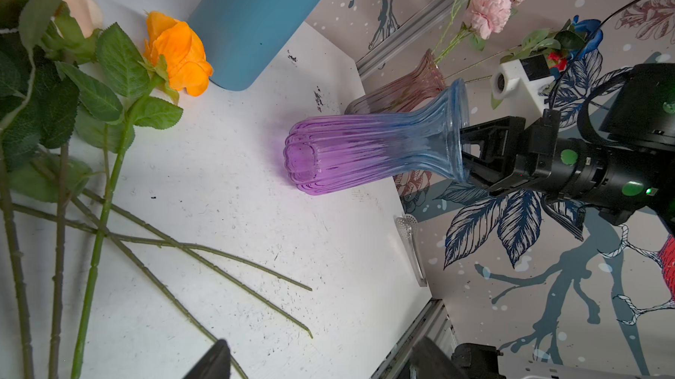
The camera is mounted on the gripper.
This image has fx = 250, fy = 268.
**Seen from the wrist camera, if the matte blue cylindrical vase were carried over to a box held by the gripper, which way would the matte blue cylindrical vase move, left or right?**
Right.

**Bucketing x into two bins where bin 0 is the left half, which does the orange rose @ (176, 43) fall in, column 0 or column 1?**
Column 0.

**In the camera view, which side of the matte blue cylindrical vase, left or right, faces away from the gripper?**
Left.

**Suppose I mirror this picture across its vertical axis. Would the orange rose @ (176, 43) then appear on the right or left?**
Right.

